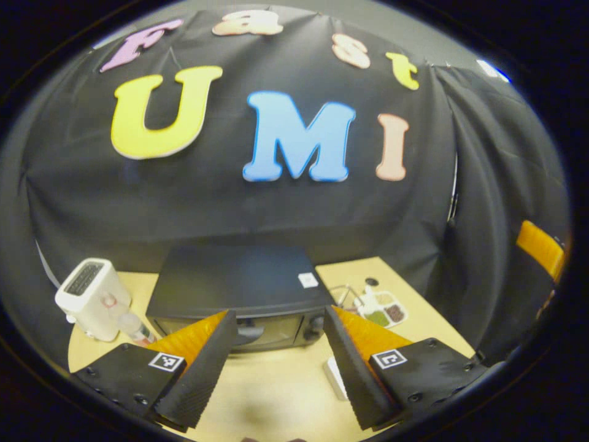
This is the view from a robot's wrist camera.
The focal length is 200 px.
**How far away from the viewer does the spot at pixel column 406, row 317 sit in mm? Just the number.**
408

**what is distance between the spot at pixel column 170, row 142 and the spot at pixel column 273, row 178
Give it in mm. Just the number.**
326

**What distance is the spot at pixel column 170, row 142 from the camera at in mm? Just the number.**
412

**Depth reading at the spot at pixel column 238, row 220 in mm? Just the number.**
597

